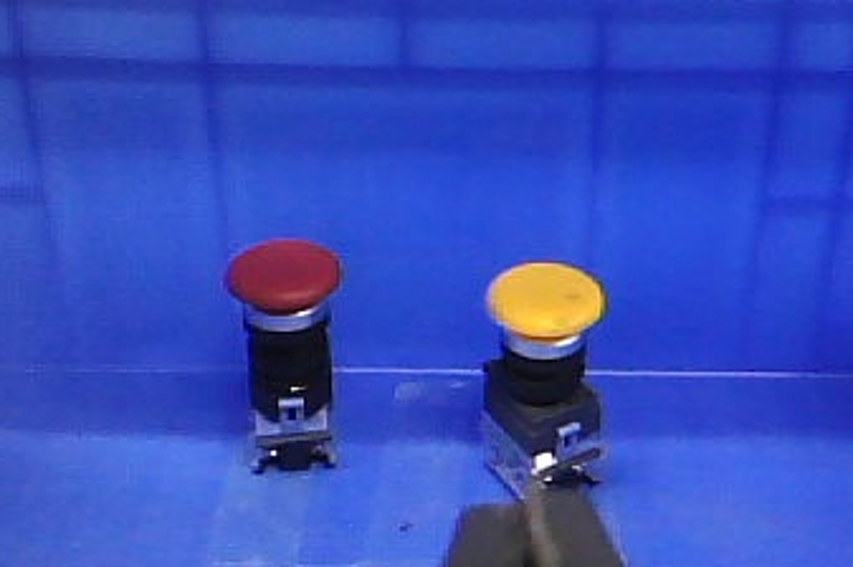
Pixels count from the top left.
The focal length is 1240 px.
With zero at the image's left edge, would a horizontal ruler reading at the red button at (284, 277) exceed one at the yellow button at (542, 299)?
No
If this image were projected onto a thin translucent screen, which side of the red button at (284, 277) would the yellow button at (542, 299) seem to be on, left or right, to someone standing behind the screen?
Left
